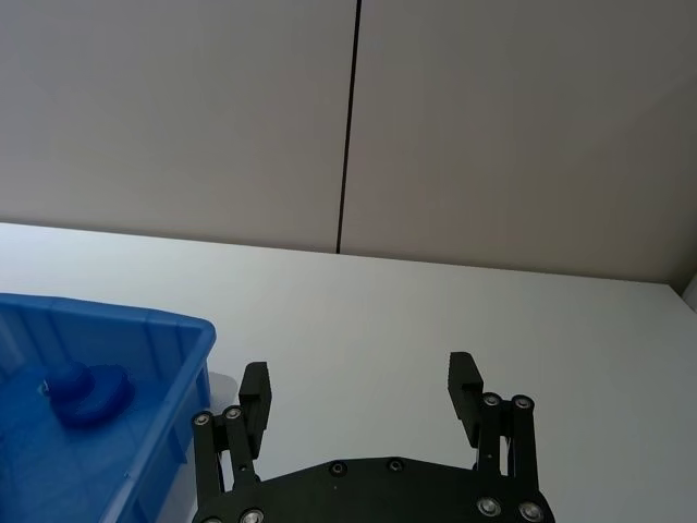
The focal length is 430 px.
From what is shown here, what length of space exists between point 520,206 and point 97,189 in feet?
1.610

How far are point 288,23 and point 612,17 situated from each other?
286 mm

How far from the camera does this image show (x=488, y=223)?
497 mm

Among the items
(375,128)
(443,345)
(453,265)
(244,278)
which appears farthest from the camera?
(453,265)

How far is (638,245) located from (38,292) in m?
0.657

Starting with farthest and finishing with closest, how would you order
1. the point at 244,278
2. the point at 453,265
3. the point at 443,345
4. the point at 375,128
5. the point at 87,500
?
the point at 453,265 → the point at 244,278 → the point at 375,128 → the point at 443,345 → the point at 87,500

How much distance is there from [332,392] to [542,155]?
320 millimetres

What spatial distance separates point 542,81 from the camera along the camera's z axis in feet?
1.325

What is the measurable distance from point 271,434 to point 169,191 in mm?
315

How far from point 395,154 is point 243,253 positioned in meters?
0.211

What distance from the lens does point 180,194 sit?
0.503 m

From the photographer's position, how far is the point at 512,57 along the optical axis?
394 millimetres

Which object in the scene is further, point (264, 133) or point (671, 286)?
point (671, 286)

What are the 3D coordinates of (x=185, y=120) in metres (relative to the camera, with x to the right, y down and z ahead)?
(-0.170, -0.150, 0.452)

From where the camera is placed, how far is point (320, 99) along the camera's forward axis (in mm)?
429

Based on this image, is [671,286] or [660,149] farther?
[671,286]

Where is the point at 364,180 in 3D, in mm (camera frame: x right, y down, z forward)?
(20, -91, 476)

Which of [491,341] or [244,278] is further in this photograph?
[244,278]

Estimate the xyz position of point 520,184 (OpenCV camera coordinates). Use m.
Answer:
(0.189, -0.084, 0.466)

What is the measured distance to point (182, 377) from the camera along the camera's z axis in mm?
271

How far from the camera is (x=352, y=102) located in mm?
431

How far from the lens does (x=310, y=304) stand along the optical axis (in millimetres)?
448

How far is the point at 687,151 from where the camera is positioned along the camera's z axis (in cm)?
43.1
